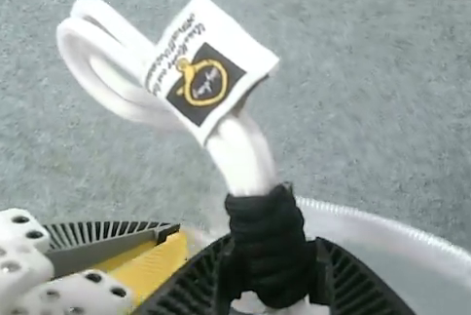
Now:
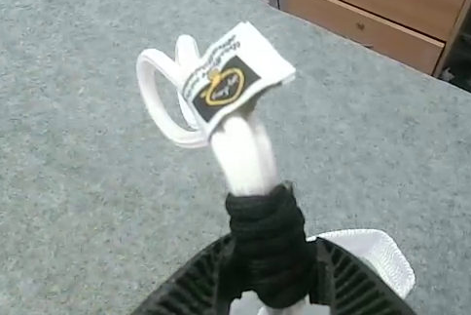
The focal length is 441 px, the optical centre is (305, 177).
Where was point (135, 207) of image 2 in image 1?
[126, 194]
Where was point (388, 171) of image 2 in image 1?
[385, 105]
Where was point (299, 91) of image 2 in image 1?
[275, 34]
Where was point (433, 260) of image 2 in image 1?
[447, 194]
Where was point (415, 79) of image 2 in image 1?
out of view
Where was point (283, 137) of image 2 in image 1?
[266, 89]
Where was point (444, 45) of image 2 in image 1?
out of view
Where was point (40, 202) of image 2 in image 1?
[31, 207]
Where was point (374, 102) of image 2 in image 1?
[358, 30]
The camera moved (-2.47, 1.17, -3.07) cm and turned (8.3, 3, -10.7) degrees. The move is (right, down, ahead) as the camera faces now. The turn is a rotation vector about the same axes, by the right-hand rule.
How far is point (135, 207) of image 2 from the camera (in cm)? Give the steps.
Same point in image 1: (126, 194)
Lens distortion: small
Corrected for the turn = (126, 194) rotated by (-8.3, -3, 10.7) degrees = (90, 222)
Disparity in x = 90 - 135 = -45 px
Pixels from centre = 90 - 305 = -215 px
Depth = (focal length * move right - pixels from centre * move ahead) / disparity = (441 * (-2.47) - (-215) * (-3.07)) / (-45) = (-1089.27 - 660.05) / (-45) = -1749.32 / (-45) = 38.9 cm
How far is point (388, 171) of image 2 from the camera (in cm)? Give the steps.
Same point in image 1: (385, 105)
Lens distortion: small
Corrected for the turn = (385, 105) rotated by (-8.3, -3, 10.7) degrees = (367, 183)
Disparity in x = 367 - 388 = -21 px
Pixels from centre = 367 - 305 = 62 px
Depth = (focal length * move right - pixels from centre * move ahead) / disparity = (441 * (-2.47) - 62 * (-3.07)) / (-21) = (-1089.27 - (-190.34)) / (-21) = -898.93 / (-21) = 42.8 cm
